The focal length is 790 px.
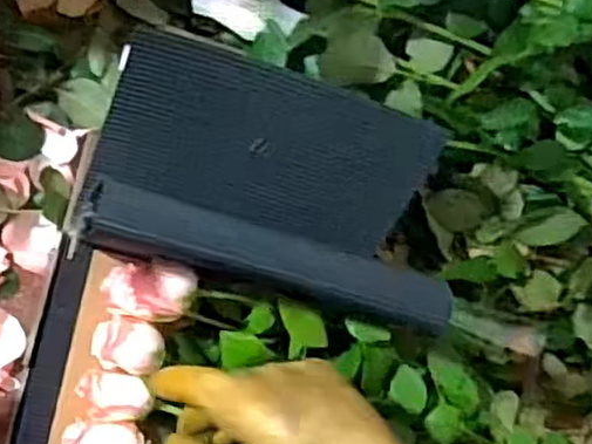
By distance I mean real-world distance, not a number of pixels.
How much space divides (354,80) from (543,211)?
0.19m

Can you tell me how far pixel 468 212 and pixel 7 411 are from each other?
0.39 metres

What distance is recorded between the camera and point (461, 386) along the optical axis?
578 millimetres

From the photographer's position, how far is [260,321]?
51.9 cm

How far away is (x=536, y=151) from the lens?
59.9 centimetres

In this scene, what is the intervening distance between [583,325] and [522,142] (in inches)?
7.03

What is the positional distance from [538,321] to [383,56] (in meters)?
0.25

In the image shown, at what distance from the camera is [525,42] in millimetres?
574

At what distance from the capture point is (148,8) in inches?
23.51

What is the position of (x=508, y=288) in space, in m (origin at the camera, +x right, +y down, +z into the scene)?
(0.165, 0.056, 0.672)

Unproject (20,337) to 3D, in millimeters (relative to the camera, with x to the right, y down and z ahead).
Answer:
(-205, 85, 553)

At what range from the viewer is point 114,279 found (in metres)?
0.49

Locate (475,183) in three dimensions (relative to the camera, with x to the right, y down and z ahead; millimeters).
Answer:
(130, -27, 634)

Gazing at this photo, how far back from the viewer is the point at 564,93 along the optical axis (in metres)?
0.60

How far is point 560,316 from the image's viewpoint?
2.202 feet

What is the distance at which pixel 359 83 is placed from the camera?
580 mm

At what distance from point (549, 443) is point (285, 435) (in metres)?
0.31
